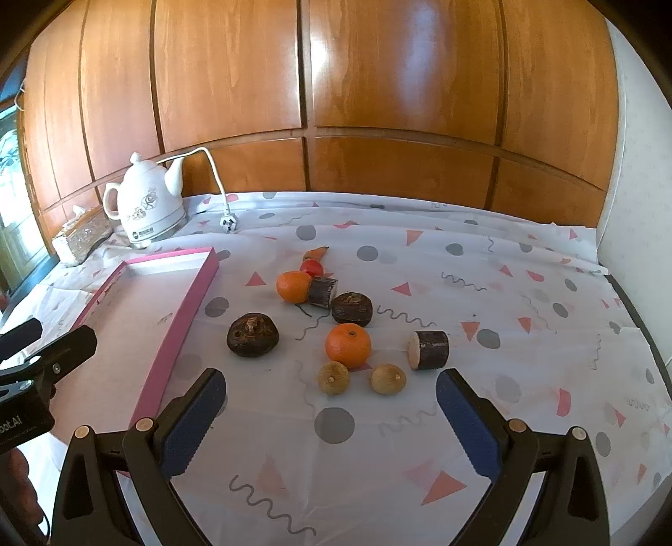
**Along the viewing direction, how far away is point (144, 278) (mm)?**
Estimated at 332 mm.

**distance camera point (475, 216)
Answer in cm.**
Point (475, 216) sits about 44.8 cm away.

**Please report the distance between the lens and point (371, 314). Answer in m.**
Looks like 0.257 m.

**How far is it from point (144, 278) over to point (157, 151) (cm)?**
I get 39.6 cm.

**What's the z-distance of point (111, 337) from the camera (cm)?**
The depth is 23.6 cm.

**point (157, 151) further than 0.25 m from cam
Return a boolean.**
true

